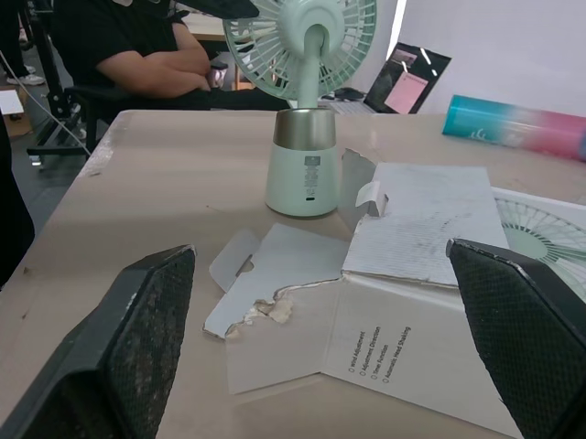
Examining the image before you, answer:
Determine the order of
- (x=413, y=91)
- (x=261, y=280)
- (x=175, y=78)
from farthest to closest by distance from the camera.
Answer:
(x=175, y=78), (x=413, y=91), (x=261, y=280)

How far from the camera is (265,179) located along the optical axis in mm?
416

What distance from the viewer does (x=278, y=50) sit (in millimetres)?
303

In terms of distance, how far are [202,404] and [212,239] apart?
152 millimetres

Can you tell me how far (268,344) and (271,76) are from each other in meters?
0.238

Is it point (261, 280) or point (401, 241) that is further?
point (261, 280)

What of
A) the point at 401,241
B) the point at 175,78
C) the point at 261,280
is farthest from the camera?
the point at 175,78

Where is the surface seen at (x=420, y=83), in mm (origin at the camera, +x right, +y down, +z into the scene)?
(308, -346, 862)

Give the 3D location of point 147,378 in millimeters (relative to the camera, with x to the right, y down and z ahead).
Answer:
(-28, 29, 67)

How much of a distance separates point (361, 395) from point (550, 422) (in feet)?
0.513

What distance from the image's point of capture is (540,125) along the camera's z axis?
1.770ft

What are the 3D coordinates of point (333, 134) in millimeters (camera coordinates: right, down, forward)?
(37, -85, 334)

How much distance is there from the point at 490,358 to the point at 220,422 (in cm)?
15.5

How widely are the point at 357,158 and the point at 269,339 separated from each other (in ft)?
0.638

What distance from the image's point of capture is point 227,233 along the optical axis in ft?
1.073

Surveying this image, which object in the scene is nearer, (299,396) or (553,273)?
(553,273)

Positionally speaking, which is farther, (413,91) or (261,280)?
(413,91)

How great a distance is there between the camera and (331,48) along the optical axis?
0.289m

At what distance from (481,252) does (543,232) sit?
16.8cm

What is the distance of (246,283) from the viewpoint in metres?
0.274

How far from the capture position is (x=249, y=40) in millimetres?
302

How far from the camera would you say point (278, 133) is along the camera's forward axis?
0.338 m

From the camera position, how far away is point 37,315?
237mm
